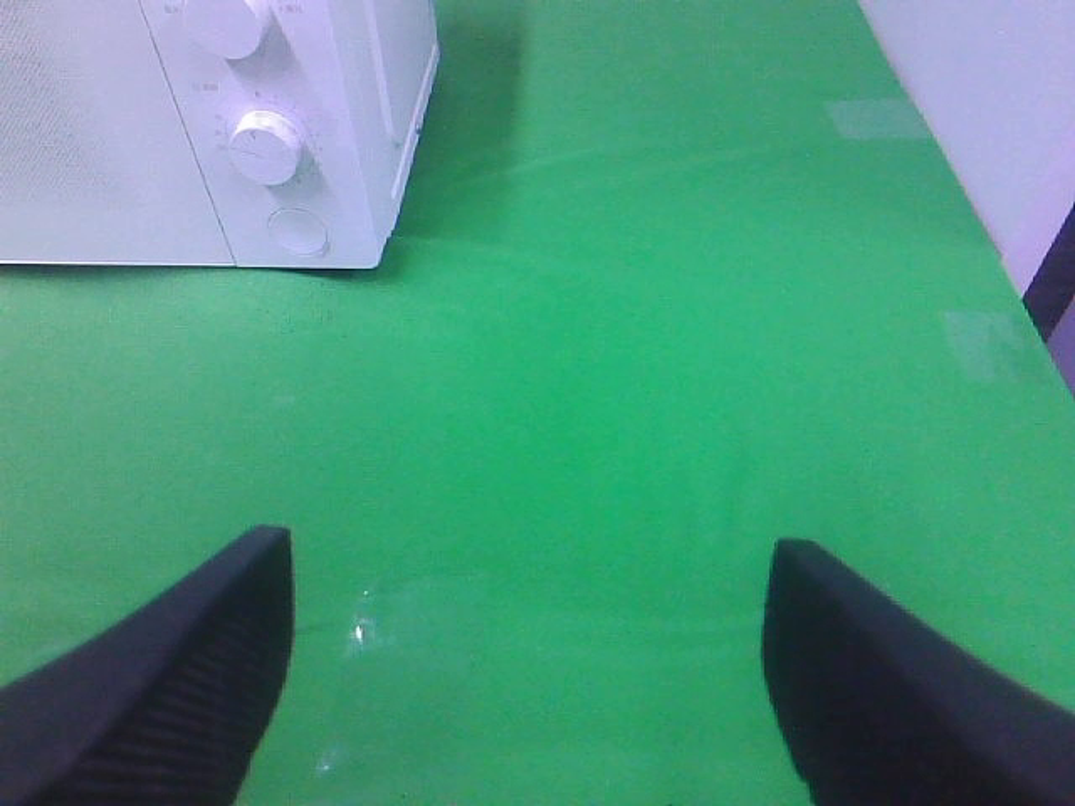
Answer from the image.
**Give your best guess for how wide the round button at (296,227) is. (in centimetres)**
Roughly 3.3cm.

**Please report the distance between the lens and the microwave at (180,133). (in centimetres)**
46.2cm, roughly.

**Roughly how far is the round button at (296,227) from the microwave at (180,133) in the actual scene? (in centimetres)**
About 7.9cm apart.

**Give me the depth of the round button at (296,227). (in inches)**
I'd say 19.8in.

